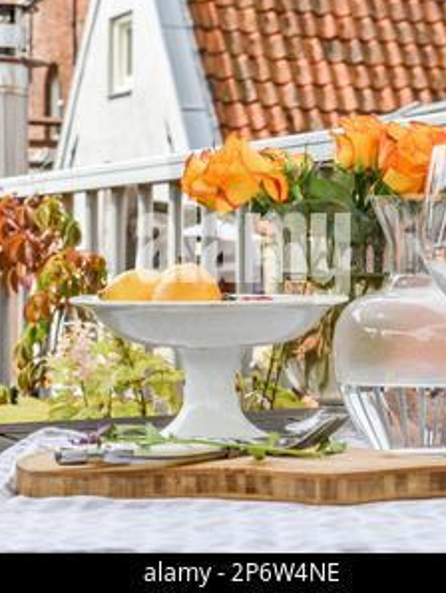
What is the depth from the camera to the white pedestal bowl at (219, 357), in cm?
155.6
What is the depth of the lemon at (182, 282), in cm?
157.4
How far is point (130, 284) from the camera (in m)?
1.59
